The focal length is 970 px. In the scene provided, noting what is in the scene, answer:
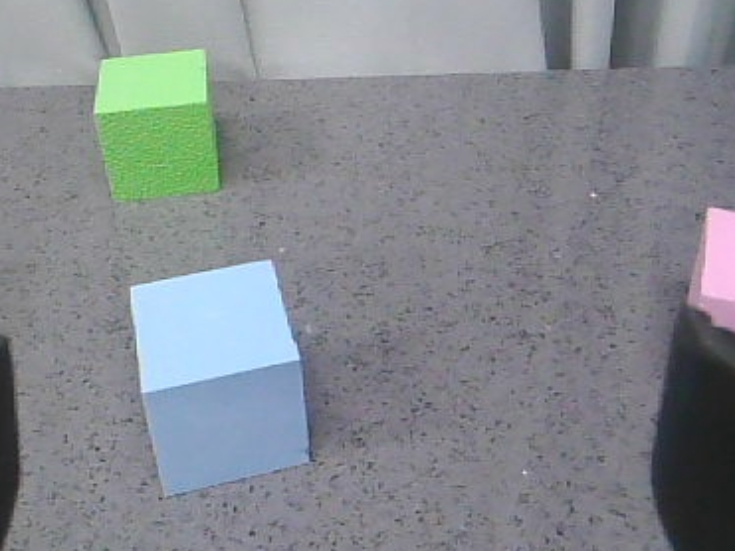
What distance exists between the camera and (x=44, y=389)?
443 millimetres

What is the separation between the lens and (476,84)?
2.085 ft

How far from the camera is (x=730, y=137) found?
577 millimetres

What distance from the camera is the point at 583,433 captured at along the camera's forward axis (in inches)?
16.40

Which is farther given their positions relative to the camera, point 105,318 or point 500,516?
point 105,318

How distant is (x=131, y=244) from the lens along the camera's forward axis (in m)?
0.518

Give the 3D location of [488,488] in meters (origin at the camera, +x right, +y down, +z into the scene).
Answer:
(0.047, 0.083, 0.397)

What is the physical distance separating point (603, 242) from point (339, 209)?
0.141 metres

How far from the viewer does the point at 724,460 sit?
0.304 feet

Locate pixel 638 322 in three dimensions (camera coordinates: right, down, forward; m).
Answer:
(0.126, 0.021, 0.464)

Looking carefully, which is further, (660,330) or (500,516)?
(660,330)

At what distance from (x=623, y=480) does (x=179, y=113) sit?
28.5 centimetres

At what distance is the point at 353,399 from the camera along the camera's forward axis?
1.425ft

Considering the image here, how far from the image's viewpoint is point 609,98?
2.018 ft

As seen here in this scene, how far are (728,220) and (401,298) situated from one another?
0.153 m

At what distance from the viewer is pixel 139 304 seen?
393 mm

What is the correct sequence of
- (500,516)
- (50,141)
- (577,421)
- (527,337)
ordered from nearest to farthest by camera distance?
(500,516) → (577,421) → (527,337) → (50,141)

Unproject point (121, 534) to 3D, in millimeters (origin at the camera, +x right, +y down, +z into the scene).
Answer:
(-95, 99, 387)

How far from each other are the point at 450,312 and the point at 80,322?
180mm

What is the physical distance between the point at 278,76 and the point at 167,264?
0.206 m

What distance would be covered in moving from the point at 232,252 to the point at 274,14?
20.2 centimetres

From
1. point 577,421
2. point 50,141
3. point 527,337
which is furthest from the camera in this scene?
point 50,141

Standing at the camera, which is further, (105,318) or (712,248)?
(105,318)
